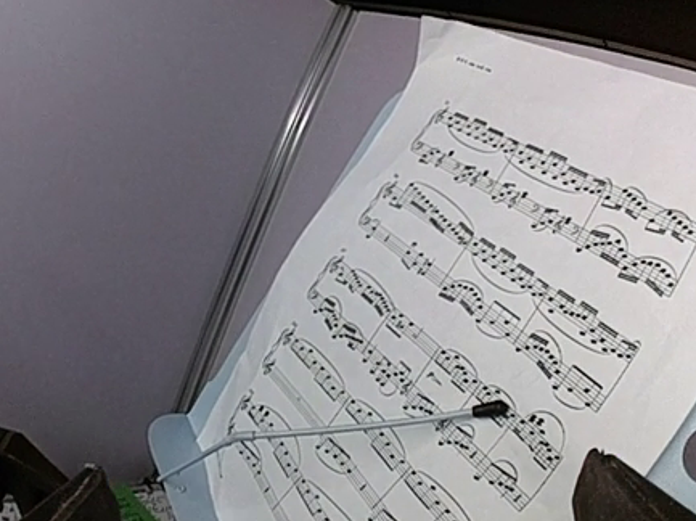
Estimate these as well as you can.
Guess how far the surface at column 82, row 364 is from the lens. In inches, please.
31.7 inches

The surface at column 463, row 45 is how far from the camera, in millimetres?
265 millimetres

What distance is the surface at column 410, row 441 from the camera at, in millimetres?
219 millimetres

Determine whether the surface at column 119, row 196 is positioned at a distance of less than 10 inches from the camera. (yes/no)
No

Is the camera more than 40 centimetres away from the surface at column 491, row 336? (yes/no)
No

